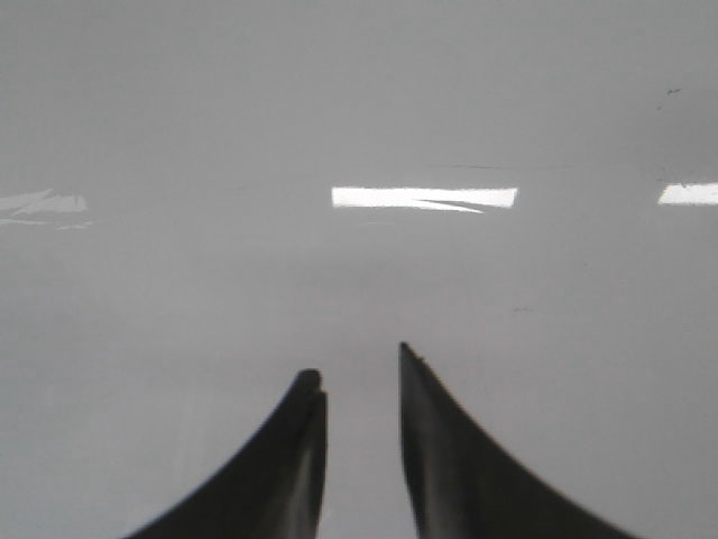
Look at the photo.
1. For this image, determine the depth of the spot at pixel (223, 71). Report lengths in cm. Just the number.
39
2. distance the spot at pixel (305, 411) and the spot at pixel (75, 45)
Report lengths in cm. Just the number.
39
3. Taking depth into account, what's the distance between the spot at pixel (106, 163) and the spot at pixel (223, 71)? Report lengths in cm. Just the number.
11
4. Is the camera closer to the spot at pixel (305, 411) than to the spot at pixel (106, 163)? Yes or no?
yes
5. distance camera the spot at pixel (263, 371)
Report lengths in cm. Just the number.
40
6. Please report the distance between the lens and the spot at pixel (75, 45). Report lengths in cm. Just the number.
39
